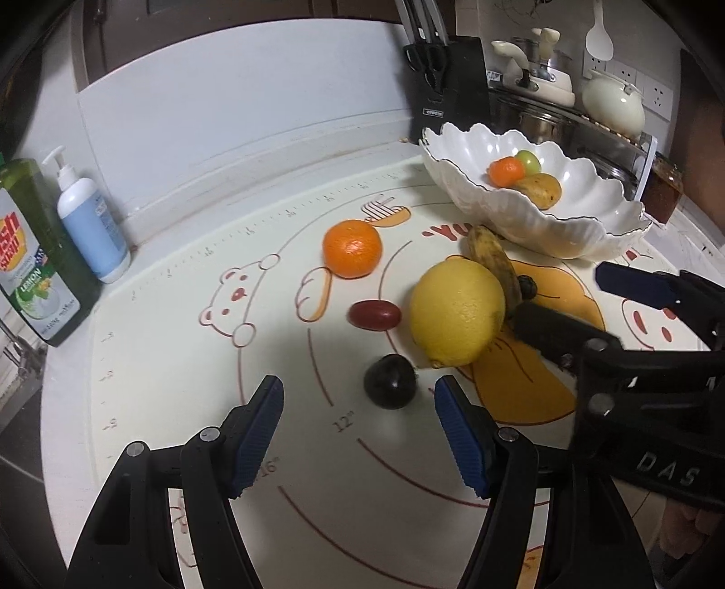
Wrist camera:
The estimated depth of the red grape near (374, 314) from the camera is 17 cm.
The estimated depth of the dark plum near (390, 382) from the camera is 13 cm.
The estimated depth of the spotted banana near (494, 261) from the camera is 18 cm.
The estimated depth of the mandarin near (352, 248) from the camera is 19 cm.
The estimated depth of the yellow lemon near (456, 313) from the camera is 13 cm.
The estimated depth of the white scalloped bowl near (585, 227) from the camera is 14 cm.
